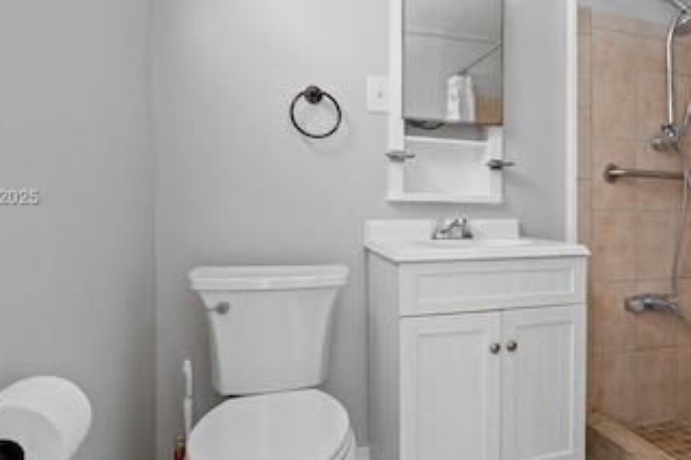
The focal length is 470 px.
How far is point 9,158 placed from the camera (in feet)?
2.90

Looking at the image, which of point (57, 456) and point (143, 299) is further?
point (143, 299)

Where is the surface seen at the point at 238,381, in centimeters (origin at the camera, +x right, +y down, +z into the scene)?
(-27, 42, 148)

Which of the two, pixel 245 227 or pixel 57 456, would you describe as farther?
pixel 245 227

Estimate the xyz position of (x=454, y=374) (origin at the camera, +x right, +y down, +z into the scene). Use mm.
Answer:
(337, 417, 1367)

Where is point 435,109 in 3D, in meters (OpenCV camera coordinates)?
(0.36, -0.46, 1.72)

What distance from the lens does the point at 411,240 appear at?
5.70 feet

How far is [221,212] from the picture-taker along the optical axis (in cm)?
171

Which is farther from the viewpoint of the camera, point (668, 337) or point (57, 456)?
point (668, 337)

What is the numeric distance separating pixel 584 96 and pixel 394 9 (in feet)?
2.72

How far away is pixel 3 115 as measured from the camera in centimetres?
86

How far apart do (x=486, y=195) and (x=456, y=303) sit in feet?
1.97

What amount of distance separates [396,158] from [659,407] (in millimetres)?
1555

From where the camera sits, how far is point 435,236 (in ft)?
5.64

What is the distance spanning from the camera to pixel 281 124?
170cm

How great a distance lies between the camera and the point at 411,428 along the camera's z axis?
1357 mm

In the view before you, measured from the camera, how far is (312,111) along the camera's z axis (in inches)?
67.2

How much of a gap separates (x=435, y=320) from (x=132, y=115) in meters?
1.03

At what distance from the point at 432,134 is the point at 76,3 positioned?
111cm

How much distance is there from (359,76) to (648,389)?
175 centimetres

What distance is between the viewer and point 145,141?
1.60 metres
